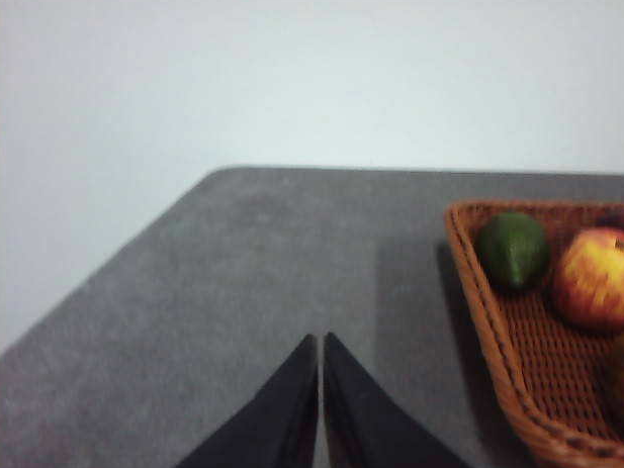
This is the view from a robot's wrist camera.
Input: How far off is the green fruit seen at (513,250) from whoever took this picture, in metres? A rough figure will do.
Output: 0.36 m.
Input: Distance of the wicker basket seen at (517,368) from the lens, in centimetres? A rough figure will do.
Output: 23 cm.
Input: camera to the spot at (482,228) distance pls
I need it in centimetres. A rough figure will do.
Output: 41 cm.
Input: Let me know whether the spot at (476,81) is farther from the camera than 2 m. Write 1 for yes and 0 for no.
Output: 0
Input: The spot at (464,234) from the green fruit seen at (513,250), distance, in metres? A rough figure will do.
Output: 0.04 m.
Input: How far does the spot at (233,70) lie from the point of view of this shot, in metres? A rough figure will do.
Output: 0.68 m.
